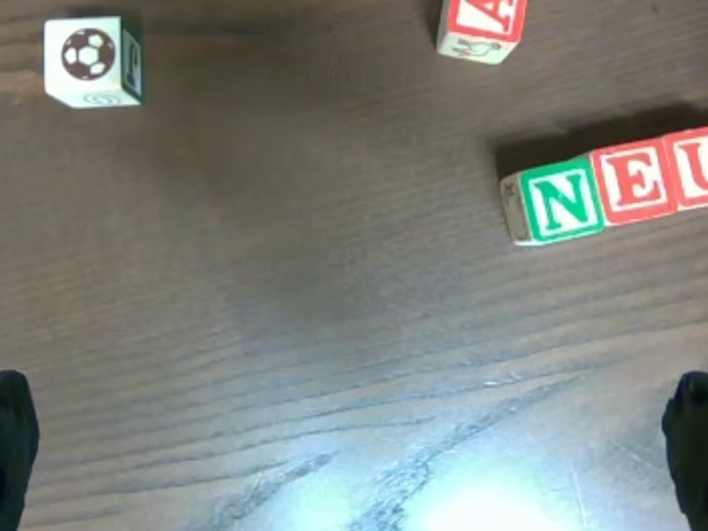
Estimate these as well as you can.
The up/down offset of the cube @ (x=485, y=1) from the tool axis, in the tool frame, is 0.9 in up.
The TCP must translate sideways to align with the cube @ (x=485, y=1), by 2.2 in to the right.
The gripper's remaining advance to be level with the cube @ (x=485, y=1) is 7.7 in.
